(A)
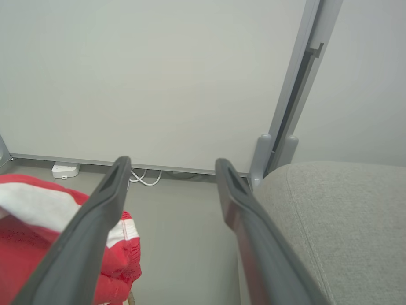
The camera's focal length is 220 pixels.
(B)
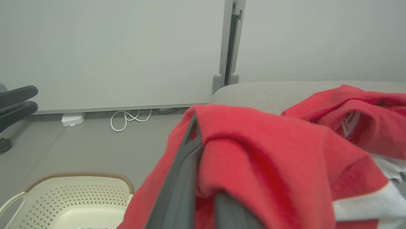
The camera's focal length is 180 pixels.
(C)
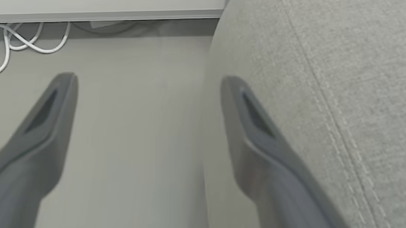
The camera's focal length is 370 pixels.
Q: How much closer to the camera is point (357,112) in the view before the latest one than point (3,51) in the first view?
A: 12.0 inches
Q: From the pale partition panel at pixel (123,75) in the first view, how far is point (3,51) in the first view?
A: 14.1 inches
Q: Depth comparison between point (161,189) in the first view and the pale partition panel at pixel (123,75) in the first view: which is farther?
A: point (161,189) in the first view
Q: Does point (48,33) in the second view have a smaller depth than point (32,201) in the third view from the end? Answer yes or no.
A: no
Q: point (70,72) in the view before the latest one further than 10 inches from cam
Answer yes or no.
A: yes
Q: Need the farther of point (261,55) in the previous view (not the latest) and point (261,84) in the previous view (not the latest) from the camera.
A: point (261,55) in the previous view (not the latest)
